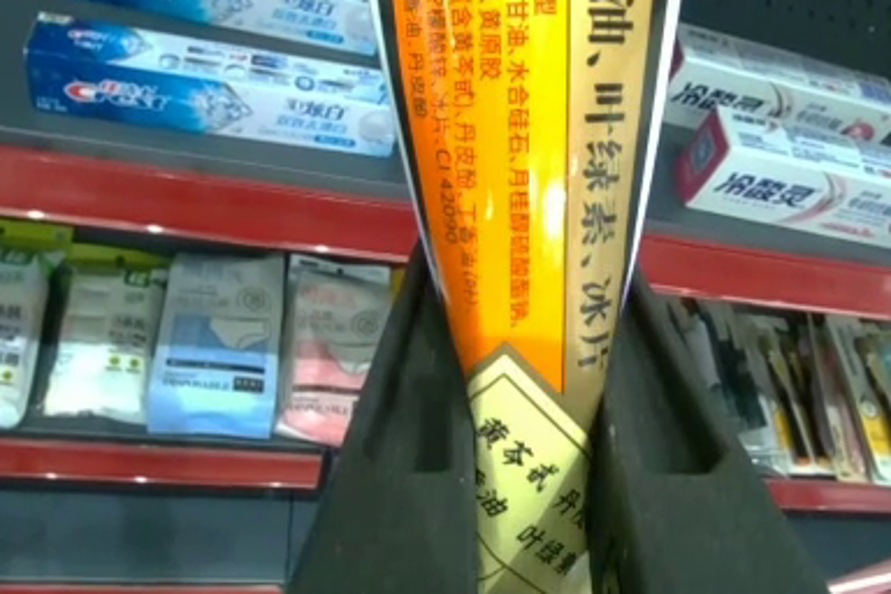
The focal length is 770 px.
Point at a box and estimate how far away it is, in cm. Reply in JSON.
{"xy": [776, 175], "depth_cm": 49.2}
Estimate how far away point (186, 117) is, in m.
0.425
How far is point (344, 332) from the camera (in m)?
0.821
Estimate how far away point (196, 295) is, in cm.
79.3
